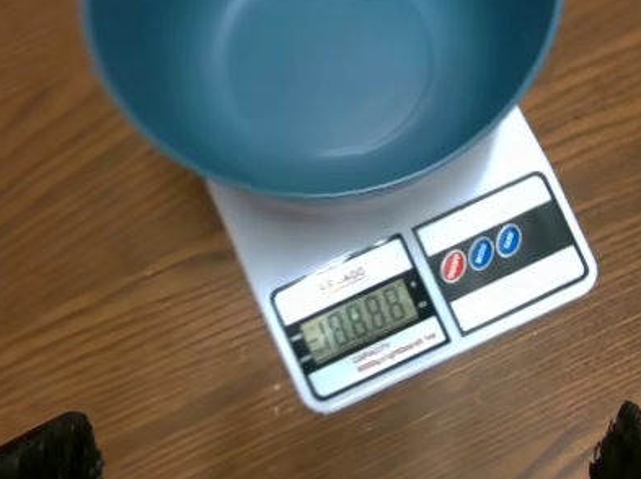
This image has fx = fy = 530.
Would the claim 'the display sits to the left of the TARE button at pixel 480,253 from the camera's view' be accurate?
yes
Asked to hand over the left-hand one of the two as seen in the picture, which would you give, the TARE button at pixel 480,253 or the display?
the display
